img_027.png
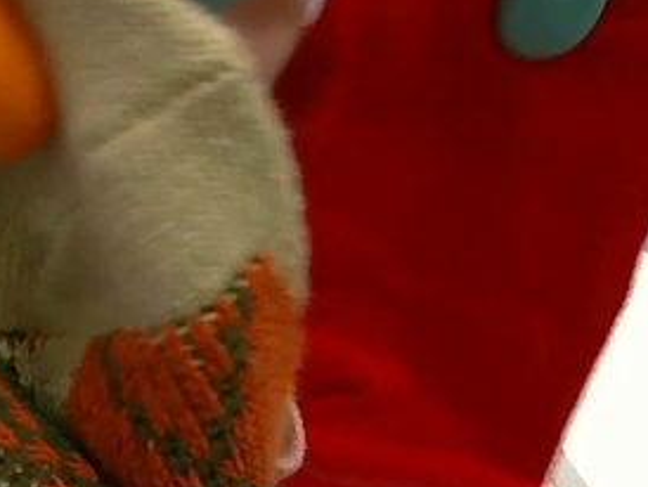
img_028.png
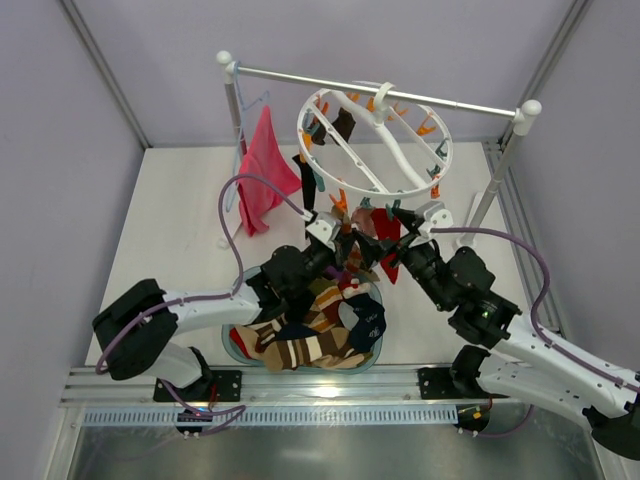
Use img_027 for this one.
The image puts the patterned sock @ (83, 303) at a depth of 8 centimeters.
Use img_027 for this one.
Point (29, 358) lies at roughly 8 centimeters from the camera.
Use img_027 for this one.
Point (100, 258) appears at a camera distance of 8 centimeters.
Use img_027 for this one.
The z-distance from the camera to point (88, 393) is 8 centimeters.
